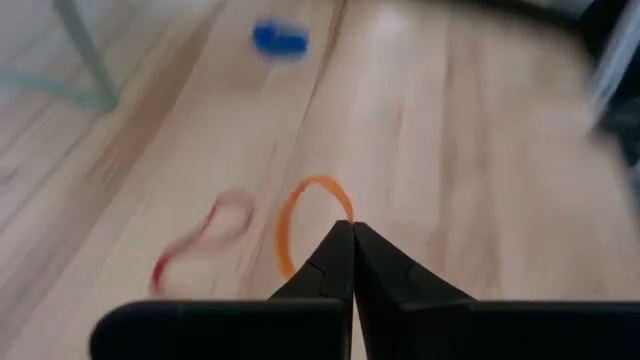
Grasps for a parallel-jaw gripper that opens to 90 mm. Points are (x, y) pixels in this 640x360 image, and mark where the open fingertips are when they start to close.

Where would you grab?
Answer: [[240, 35], [319, 47]]

